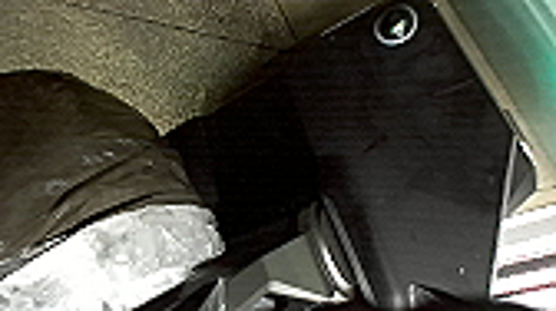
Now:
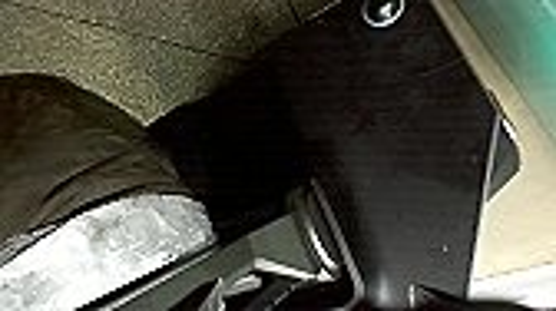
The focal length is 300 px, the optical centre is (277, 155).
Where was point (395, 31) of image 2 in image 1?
[408, 48]
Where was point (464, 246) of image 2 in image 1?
[482, 269]
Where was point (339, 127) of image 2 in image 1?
[351, 144]
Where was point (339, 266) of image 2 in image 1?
[352, 286]
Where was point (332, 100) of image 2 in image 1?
[344, 117]
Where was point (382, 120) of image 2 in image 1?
[395, 138]
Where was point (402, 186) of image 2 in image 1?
[416, 206]
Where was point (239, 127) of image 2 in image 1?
[249, 142]
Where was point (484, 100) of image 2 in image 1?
[501, 120]
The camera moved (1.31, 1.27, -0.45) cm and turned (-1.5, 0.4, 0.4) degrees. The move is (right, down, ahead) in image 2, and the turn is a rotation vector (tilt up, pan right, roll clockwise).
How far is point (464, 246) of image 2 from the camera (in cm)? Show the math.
Match in image 1: (482, 269)
Lens distortion: small
Corrected for the turn = (482, 269) rotated by (1.5, -0.4, -0.4) degrees = (478, 258)
Shift in x = 478 - 464 = 14 px
Pixels from centre = 478 - 277 = 201 px
Depth = (focal length × move right - pixels from centre × move ahead) / shift = (300 × 1.31 - 201 × (-0.45)) / 14 = (393 - (-90.45)) / 14 = 483.45 / 14 = 34.5 cm
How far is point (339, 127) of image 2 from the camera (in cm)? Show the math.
Match in image 1: (351, 144)
Lens distortion: small
Corrected for the turn = (351, 144) rotated by (1.5, -0.4, -0.4) degrees = (349, 136)
Shift in x = 349 - 339 = 10 px
Pixels from centre = 349 - 277 = 72 px
Depth = (focal length × move right - pixels from centre × move ahead) / shift = (300 × 1.31 - 72 × (-0.45)) / 10 = (393 - (-32.4)) / 10 = 425.4 / 10 = 42.5 cm
